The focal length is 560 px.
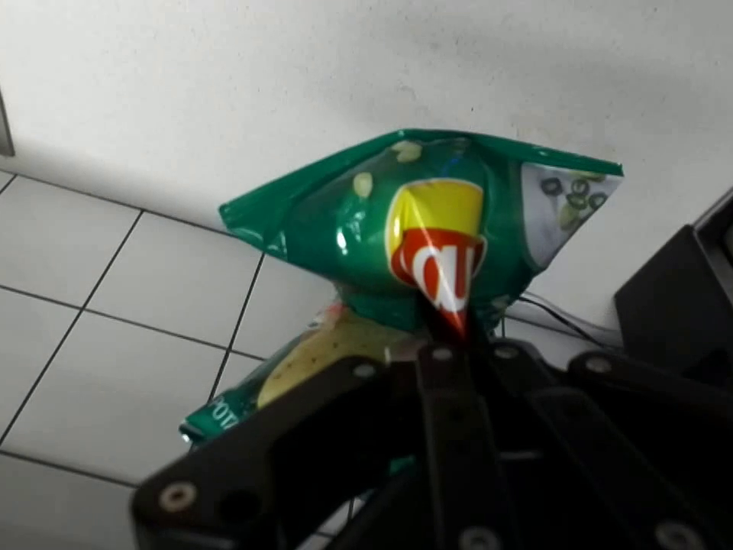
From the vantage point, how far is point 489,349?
5.19 inches

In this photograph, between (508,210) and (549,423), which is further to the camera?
(508,210)

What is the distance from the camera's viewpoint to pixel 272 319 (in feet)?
2.652

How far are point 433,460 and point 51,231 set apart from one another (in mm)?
858

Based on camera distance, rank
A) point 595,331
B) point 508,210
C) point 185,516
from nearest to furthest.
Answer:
point 185,516, point 508,210, point 595,331

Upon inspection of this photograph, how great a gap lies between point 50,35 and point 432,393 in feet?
2.476

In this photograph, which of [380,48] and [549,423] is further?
[380,48]

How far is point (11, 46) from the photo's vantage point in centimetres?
68.2

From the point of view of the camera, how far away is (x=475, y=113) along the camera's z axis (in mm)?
666

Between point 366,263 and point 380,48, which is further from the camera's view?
point 380,48

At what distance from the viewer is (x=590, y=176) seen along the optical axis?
15.9cm

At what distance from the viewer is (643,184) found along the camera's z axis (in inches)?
27.97

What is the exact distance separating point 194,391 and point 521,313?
1.730 feet

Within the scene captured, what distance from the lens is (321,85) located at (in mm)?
664

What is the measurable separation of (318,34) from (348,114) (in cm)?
10.4

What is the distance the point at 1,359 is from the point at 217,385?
0.855 ft

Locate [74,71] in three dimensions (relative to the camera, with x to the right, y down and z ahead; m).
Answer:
(-0.375, -0.261, 0.697)

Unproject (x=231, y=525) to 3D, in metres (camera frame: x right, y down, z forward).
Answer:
(-0.019, 0.036, 0.080)

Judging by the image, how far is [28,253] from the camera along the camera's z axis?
76.2cm

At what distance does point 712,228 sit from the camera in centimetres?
73.1

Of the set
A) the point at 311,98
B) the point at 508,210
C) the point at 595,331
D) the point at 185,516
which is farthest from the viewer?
the point at 595,331

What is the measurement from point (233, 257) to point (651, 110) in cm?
59.2

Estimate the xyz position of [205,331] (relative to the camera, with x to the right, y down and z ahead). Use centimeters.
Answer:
(-22.4, 7.9, 76.5)
